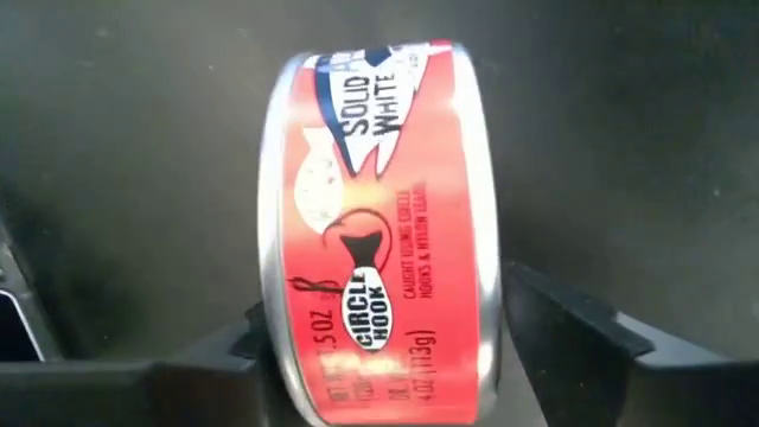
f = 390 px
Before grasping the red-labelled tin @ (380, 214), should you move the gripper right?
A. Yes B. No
B
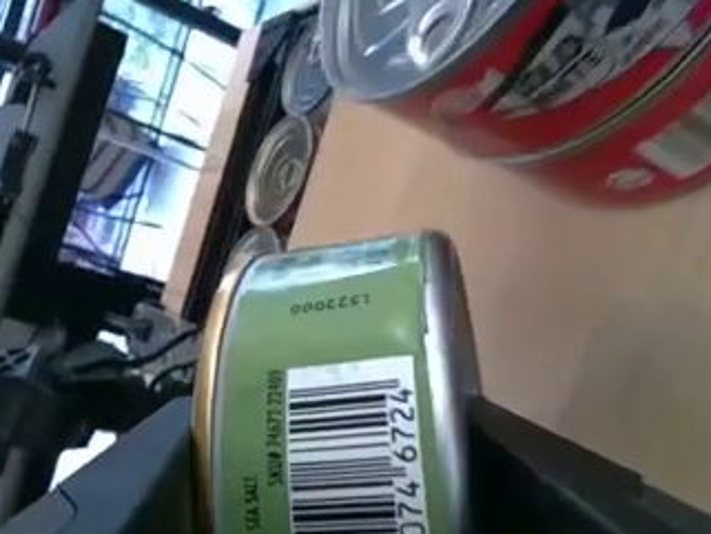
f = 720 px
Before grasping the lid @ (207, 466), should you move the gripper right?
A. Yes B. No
B
